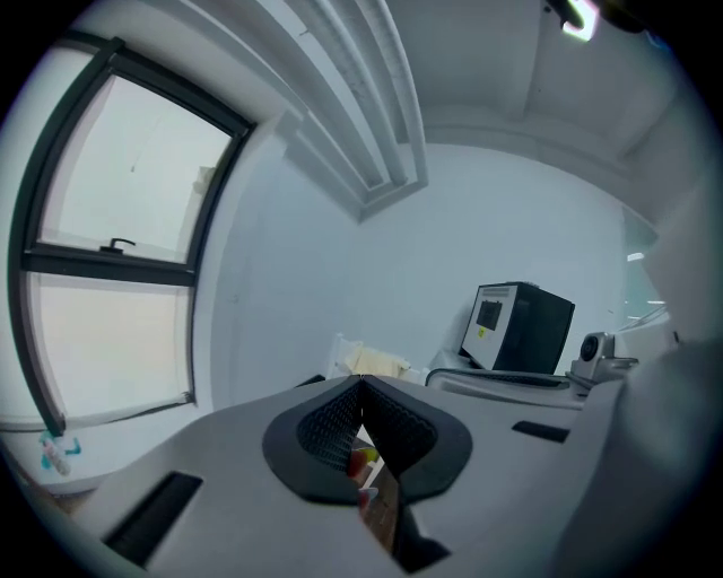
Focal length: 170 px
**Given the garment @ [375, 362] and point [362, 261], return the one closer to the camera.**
garment @ [375, 362]

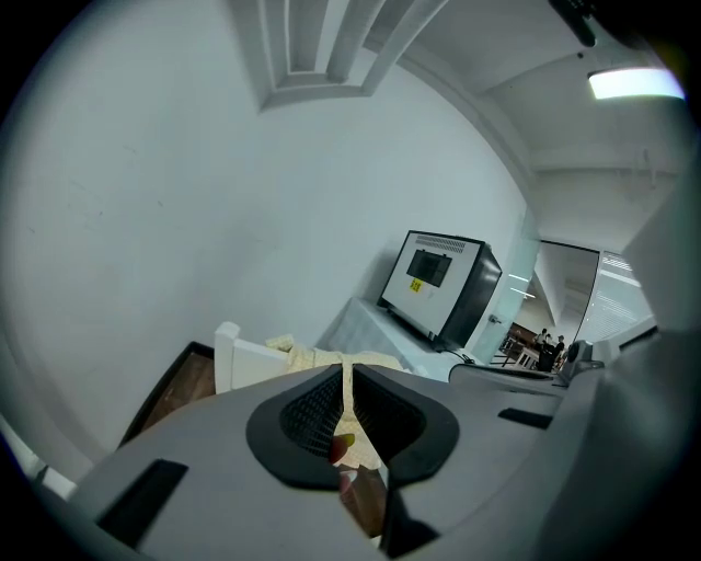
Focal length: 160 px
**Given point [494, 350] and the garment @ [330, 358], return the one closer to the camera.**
garment @ [330, 358]

